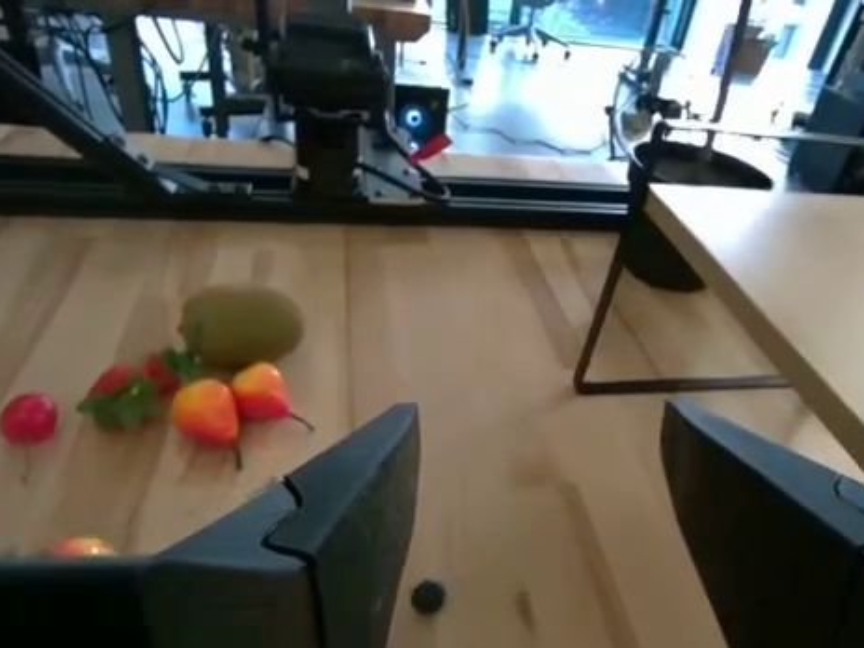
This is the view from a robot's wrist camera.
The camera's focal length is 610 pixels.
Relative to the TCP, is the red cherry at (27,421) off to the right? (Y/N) N
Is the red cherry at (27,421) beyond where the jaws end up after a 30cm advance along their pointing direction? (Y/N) N
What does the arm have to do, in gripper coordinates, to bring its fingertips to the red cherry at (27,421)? 24.8cm to the left, then 9.1cm down, then 17.0cm forward
